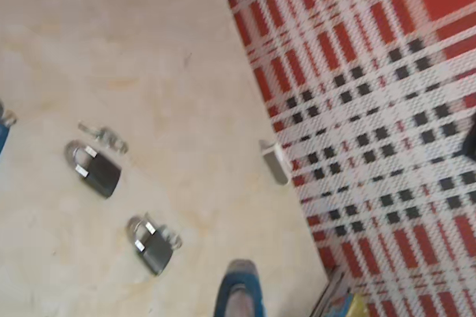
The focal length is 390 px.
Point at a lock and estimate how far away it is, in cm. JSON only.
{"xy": [93, 166], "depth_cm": 35.7}
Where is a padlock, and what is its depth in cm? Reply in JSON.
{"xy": [155, 240], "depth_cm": 38.4}
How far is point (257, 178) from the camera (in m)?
0.608
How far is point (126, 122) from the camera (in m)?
0.417
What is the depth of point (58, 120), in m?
0.350
